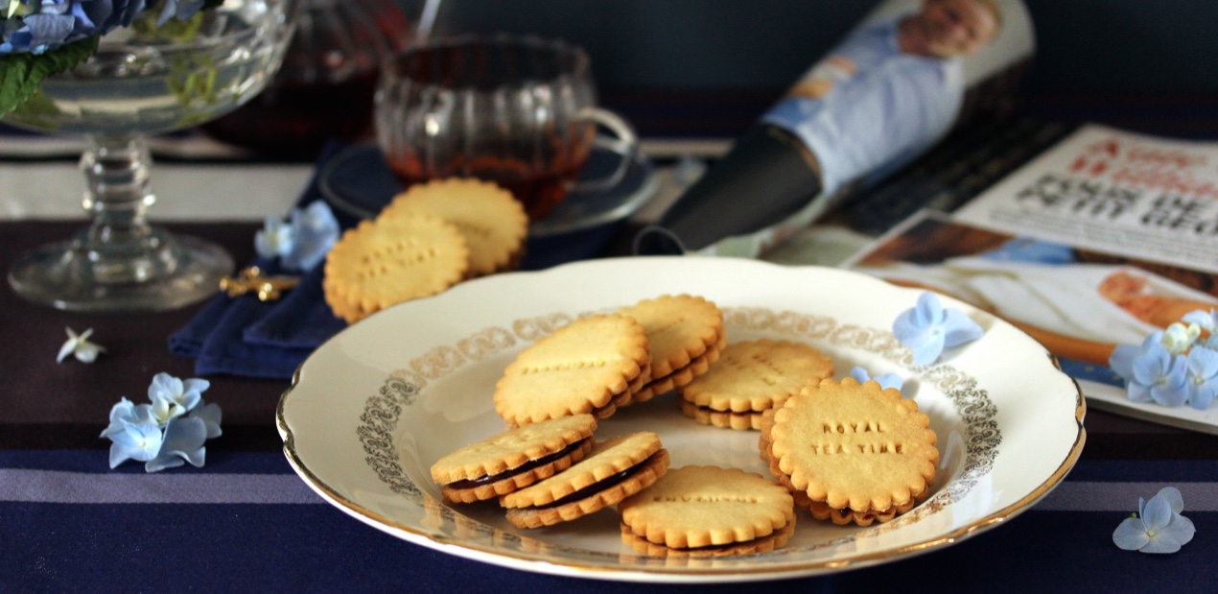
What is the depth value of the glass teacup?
About 31.3 inches.
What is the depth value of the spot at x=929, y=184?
About 33.8 inches.
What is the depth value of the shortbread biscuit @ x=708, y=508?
About 21.8 inches.
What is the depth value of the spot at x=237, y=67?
About 28.3 inches.
